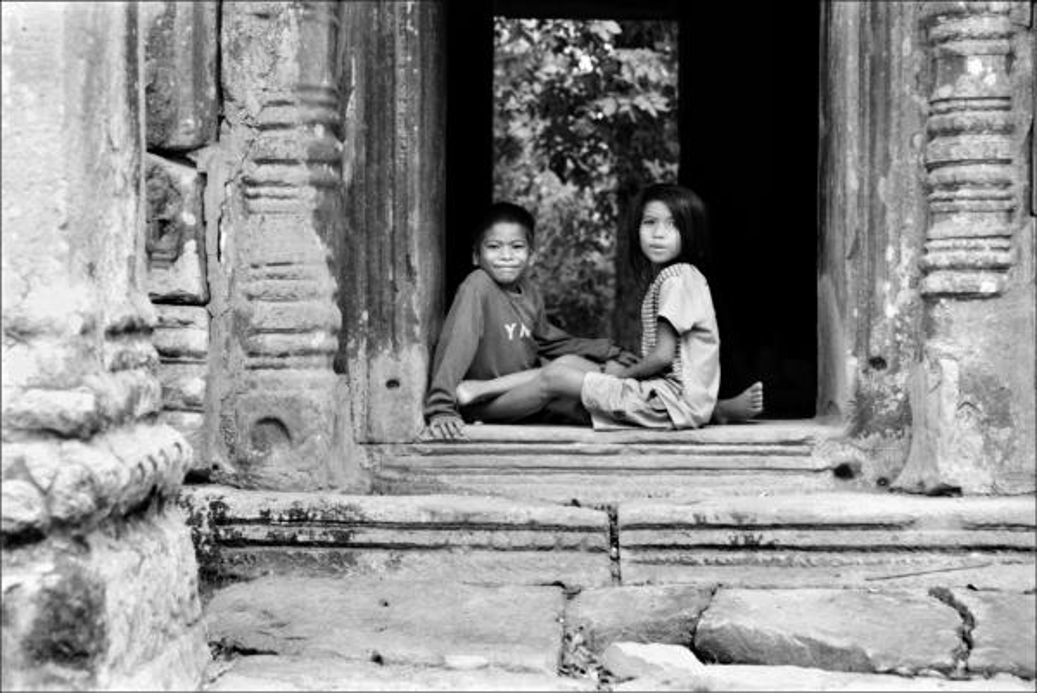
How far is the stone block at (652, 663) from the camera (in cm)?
390.8
